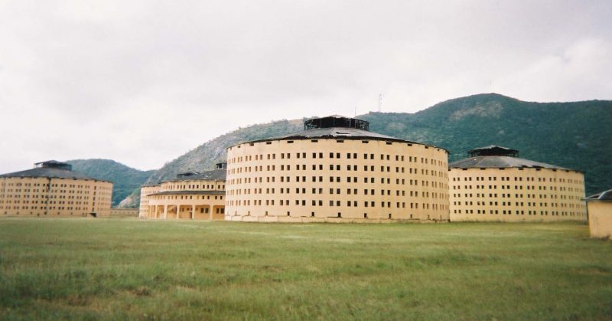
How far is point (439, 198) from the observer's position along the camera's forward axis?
7188cm

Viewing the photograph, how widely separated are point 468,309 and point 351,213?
52682 mm

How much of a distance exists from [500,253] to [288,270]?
11.3 metres

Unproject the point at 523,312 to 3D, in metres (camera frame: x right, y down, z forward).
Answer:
(4.83, 3.38, 9.10)

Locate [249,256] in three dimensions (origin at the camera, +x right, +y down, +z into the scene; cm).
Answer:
(-240, 403, 1728)

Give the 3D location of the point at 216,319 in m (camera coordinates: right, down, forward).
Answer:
(-1.82, 3.21, 8.31)

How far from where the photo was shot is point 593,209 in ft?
96.9

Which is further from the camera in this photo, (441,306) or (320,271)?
(320,271)

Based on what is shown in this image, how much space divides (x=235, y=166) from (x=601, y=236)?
5660cm

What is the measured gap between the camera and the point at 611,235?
27.6 meters

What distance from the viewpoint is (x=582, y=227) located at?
166 ft

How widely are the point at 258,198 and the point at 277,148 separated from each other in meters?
8.74

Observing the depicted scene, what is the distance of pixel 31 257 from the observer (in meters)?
15.6

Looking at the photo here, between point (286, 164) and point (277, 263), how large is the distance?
5023cm

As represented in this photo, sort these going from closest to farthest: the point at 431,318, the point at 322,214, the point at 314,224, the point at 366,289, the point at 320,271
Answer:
1. the point at 431,318
2. the point at 366,289
3. the point at 320,271
4. the point at 314,224
5. the point at 322,214

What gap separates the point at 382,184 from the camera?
63969 mm

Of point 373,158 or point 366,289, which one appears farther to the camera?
point 373,158

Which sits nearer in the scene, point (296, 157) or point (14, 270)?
point (14, 270)

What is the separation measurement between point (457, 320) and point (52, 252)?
16.2m

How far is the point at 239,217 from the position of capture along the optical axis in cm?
6938

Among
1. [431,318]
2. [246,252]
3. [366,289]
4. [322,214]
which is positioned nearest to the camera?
[431,318]

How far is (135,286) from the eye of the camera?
1096 centimetres

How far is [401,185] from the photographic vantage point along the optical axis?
6531 centimetres
